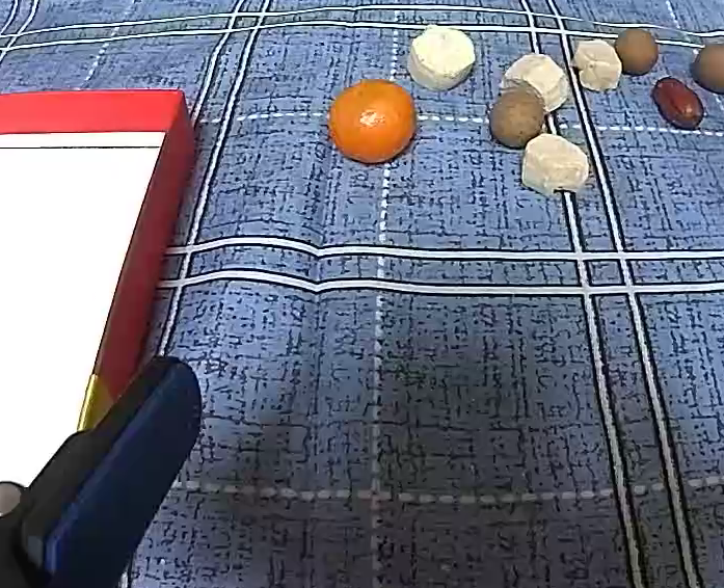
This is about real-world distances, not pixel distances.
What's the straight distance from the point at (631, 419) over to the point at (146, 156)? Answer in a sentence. From the point at (631, 419) to the point at (146, 156) it is 7.6 inches.
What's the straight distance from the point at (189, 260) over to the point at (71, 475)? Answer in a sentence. From the point at (189, 260) to the point at (71, 475) it is 5.3 inches.
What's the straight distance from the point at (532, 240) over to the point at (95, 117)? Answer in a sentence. From the point at (532, 240) to the point at (95, 117) it is 6.7 inches.
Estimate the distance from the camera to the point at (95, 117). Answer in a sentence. The point at (95, 117) sits 9.0 inches from the camera.
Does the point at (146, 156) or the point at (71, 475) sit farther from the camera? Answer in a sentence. Measured from the camera, the farther of the point at (146, 156) and the point at (71, 475) is the point at (146, 156).
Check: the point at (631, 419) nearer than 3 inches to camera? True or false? false
